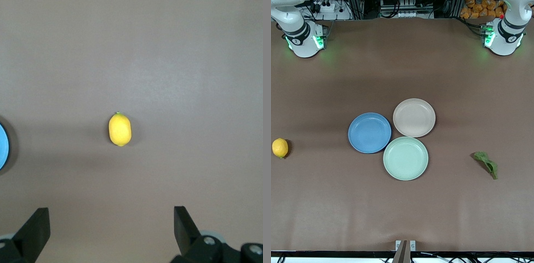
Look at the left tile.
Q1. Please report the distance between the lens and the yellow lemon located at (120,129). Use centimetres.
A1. 55.1

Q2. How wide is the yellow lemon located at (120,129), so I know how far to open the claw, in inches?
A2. 2.4

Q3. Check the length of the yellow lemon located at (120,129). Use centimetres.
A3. 9.1

